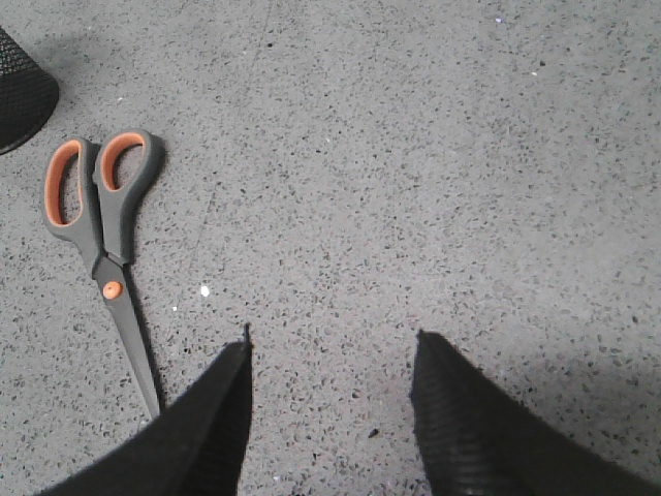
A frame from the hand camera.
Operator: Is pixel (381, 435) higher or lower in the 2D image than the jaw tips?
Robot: Lower
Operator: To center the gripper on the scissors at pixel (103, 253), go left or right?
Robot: Left
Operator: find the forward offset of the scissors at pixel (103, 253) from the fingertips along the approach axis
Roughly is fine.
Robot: 17 centimetres
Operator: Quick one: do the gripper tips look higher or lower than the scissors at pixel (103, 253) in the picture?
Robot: Lower
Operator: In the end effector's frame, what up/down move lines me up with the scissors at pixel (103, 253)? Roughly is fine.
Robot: Down: 4 centimetres
